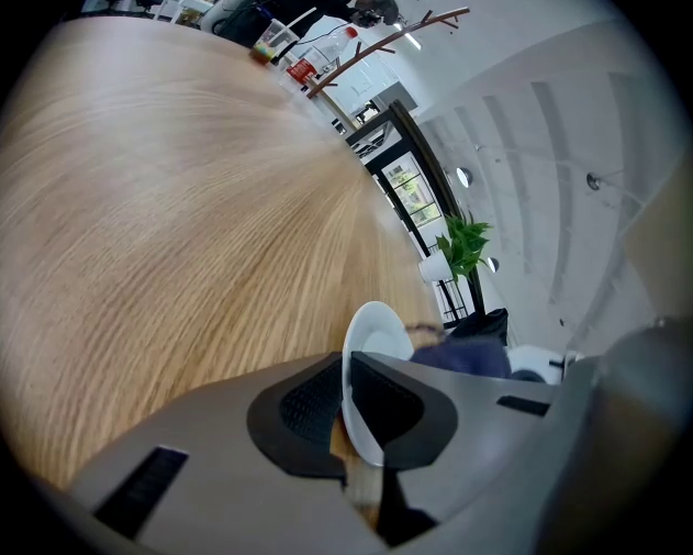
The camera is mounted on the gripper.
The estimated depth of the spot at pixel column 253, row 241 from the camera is 9.4 cm.
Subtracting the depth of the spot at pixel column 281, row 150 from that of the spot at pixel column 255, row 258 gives -6.0 cm.
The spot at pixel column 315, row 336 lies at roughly 10.8 cm from the camera.
